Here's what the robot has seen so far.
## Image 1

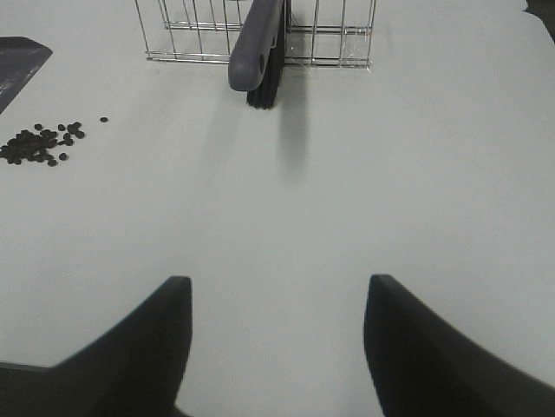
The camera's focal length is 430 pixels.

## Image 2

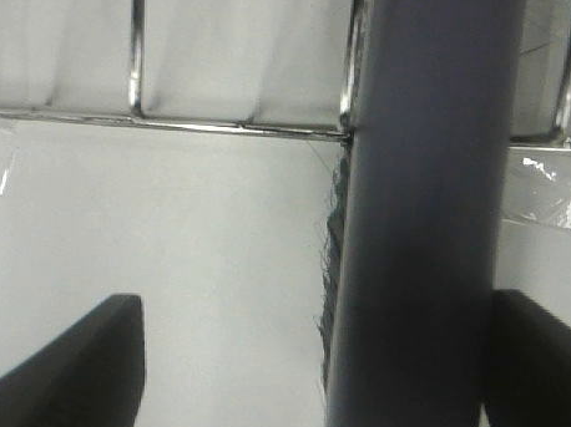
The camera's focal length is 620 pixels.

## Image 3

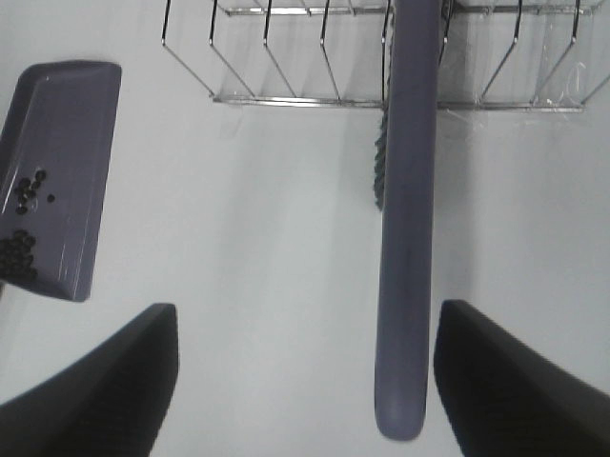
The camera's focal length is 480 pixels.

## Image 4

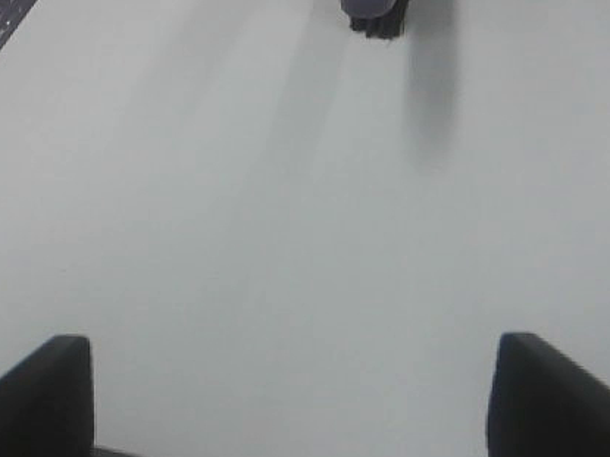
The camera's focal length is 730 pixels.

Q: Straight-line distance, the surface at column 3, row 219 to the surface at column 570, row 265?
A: about 321 millimeters
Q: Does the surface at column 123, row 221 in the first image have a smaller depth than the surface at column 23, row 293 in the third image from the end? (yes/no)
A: no
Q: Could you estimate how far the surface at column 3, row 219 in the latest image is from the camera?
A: about 432 millimeters
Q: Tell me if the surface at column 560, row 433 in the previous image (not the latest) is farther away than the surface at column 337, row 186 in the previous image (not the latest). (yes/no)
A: no
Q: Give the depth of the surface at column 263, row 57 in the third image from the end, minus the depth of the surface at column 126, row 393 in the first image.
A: 150 millimeters
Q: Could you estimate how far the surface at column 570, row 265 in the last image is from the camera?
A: about 395 millimeters
